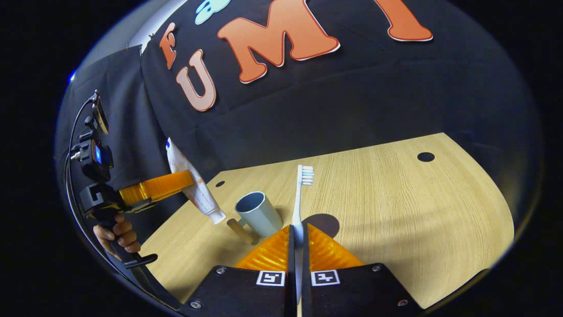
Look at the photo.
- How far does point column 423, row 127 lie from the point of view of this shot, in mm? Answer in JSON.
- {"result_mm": 373}
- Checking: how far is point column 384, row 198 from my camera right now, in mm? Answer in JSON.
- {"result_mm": 294}
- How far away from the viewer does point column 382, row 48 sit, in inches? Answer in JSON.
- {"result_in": 11.0}
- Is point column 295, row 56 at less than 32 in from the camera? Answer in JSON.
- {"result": true}
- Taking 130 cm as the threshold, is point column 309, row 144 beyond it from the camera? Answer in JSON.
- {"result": false}
